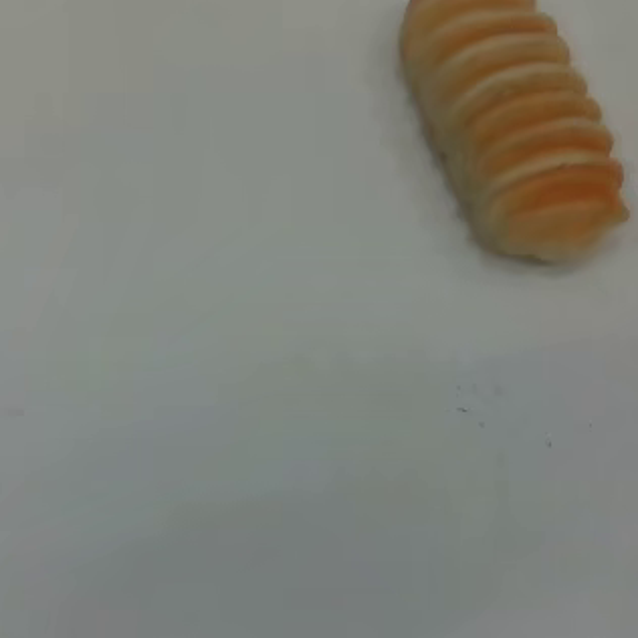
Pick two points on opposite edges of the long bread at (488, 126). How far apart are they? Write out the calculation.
True size ≈ 6.7 cm
Edge pixels: (433, 153), (582, 80)
Apparent size = √((582 - 433)² + (153 - 80)²) = 166 px
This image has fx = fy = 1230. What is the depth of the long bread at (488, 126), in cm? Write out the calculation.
Depth = focal length × true size / apparent size = 1230 × 6.7 / 166 = 49.6 cm
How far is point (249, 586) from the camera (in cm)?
45.2
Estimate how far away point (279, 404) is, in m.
0.487
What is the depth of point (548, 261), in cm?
50.8
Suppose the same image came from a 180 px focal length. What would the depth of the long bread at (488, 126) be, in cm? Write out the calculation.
Depth = focal length × true size / apparent size = 180 × 6.7 / 166 = 7.3 cm
